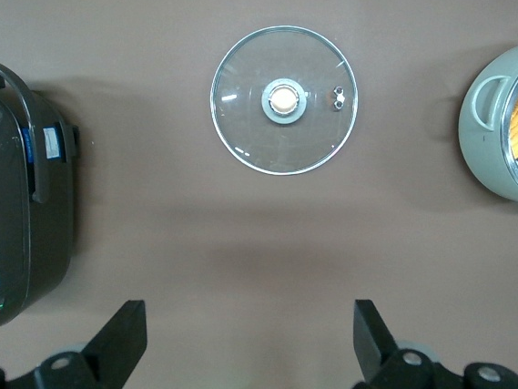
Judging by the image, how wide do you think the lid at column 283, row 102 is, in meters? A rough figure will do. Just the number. 0.24
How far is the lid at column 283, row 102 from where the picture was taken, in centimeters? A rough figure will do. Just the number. 55
